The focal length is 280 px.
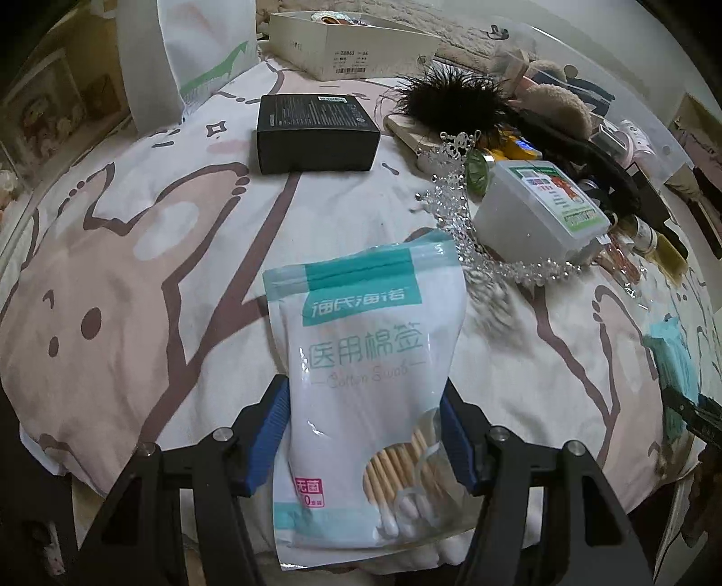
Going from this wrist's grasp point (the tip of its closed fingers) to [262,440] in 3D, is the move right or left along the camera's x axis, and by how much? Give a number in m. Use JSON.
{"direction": "left", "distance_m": 0.029}

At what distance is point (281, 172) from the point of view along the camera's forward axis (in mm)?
209

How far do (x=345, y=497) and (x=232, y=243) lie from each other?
0.162 m

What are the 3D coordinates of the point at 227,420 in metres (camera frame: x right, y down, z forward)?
(-0.066, 0.056, 0.121)

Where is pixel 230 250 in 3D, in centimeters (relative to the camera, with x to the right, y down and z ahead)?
(-8.3, -3.8, 16.5)

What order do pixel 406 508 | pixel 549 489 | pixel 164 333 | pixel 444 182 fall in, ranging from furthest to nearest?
pixel 444 182 → pixel 164 333 → pixel 406 508 → pixel 549 489

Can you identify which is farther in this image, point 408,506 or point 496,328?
point 496,328

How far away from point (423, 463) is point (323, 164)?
22.6 centimetres

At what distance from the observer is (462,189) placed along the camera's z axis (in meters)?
0.224

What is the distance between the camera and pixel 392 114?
299mm

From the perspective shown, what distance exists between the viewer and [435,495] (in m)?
0.079

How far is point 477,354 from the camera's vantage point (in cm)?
15.6

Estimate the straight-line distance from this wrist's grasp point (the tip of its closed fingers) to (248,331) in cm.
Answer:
6.5

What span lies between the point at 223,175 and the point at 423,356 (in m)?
0.218

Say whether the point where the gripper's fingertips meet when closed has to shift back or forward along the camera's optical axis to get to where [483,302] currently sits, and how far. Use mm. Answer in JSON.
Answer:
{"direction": "forward", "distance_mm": 45}

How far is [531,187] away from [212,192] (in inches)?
9.63

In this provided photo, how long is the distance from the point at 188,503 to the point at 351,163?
10.74 inches

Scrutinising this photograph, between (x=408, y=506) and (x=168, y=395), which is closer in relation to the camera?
(x=408, y=506)

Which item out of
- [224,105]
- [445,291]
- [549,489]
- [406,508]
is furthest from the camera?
[224,105]

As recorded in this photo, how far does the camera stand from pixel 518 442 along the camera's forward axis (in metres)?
0.065

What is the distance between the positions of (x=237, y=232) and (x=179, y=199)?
0.074 meters

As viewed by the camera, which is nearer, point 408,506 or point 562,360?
point 408,506

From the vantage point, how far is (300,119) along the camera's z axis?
18.5 cm

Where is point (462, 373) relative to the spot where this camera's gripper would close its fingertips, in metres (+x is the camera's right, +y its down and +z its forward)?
(0.060, 0.002, 0.018)

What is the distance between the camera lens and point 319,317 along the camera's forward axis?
108mm

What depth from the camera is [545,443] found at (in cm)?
13.0

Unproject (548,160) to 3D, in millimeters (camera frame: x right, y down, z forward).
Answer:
(193, -150, 201)
